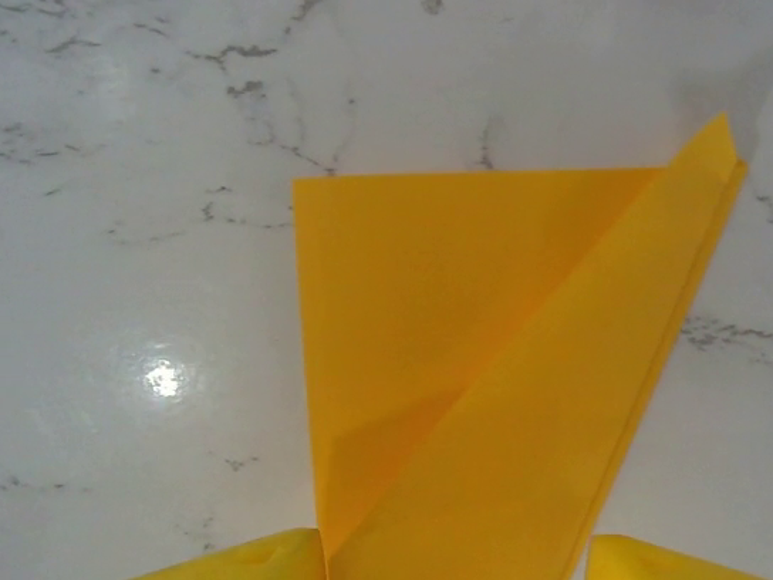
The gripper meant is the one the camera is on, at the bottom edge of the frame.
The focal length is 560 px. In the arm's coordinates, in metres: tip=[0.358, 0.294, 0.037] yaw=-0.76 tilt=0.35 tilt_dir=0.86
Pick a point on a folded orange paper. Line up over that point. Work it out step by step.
Folded orange paper: at (483, 370)
Going straight down, the gripper lands at: (460, 518)
Offset right in the picture ≈ 0.004 m
Offset up in the picture ≈ 0.029 m
Picture right, in the arm's axes = (cos(yaw), sin(yaw)) = (cos(-0.76), sin(-0.76)) = (0.725, -0.689)
Picture up, in the arm's axes = (-sin(yaw), cos(yaw)) = (0.689, 0.725)
Move = offset right × picture right + offset up × picture up = 0.004 × (0.725, -0.689) + 0.029 × (0.689, 0.725) = (0.023, 0.018) m
Target = tip + move = (0.358, 0.294) + (0.023, 0.018) = (0.381, 0.312) m
Distance to move = √(0.023² + 0.018²) = 0.029 m
Lined up before moving (within 0.02 m)? 0.029 ≥ 0.02, so no
